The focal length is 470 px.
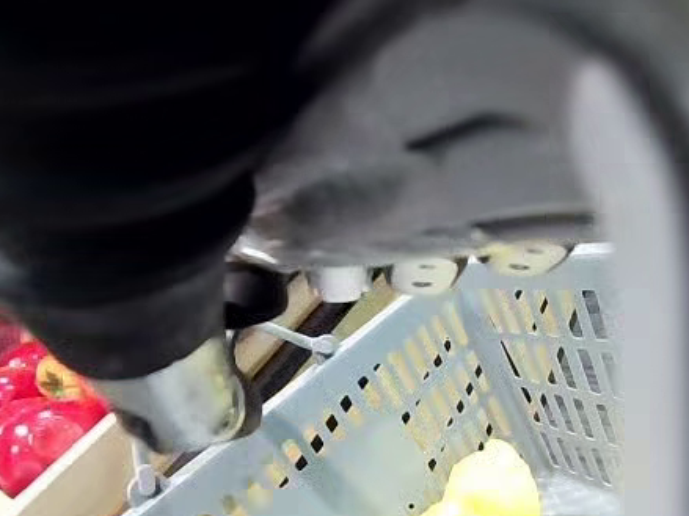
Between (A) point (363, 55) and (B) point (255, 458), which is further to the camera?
(B) point (255, 458)

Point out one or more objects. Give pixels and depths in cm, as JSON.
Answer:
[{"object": "basket", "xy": [319, 515], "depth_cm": 22.8}]

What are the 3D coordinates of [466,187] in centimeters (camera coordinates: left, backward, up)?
(-1.7, -6.8, 1.0)

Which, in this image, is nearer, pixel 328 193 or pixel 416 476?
pixel 328 193

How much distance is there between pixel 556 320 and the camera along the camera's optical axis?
26.2 cm

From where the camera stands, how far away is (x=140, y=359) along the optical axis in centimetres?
6.9

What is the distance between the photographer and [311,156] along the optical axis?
69 mm

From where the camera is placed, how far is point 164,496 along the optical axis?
0.644 feet

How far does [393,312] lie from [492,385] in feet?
0.293

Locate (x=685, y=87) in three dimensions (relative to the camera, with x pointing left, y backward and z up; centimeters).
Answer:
(-3.4, -5.0, 1.7)

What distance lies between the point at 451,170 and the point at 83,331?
5.4cm

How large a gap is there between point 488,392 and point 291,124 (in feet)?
0.895

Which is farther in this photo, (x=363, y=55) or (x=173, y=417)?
(x=173, y=417)

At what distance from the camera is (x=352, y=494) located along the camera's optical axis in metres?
0.240

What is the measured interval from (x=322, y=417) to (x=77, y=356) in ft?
0.596

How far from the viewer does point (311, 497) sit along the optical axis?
22.6cm

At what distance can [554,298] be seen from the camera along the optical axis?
257 millimetres

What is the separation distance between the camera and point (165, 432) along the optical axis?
8.4 centimetres
